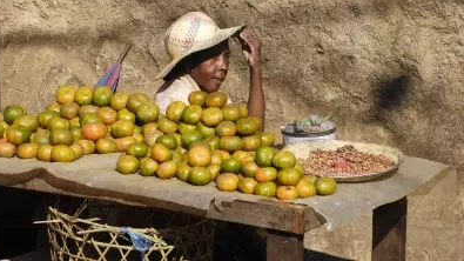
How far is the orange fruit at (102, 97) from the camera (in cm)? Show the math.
Endpoints: (92, 94), (113, 94)
True size ≈ 10.4 cm
Size in pixels = 113 − 92 = 21 px
Focal length ≈ 1040 px
Distance = focal length × true size / size in pixels = 1040 × 10.4 / 21 = 515.0 cm
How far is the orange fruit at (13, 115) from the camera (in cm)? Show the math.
Endpoints: (3, 120), (22, 106)
True size ≈ 11.2 cm
Size in pixels = √((22 − 3)² + (120 − 106)²) = 24 px
Distance = focal length × true size / size in pixels = 1040 × 11.2 / 24 = 485.3 cm
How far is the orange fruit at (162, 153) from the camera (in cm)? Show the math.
Endpoints: (150, 153), (172, 153)
True size ≈ 8.9 cm
Size in pixels = 172 − 150 = 22 px
Distance = focal length × true size / size in pixels = 1040 × 8.9 / 22 = 420.7 cm
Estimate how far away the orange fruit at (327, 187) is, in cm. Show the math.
Endpoints: (315, 185), (336, 185)
True size ≈ 8.3 cm
Size in pixels = 336 − 315 = 21 px
Distance = focal length × true size / size in pixels = 1040 × 8.3 / 21 = 411.0 cm
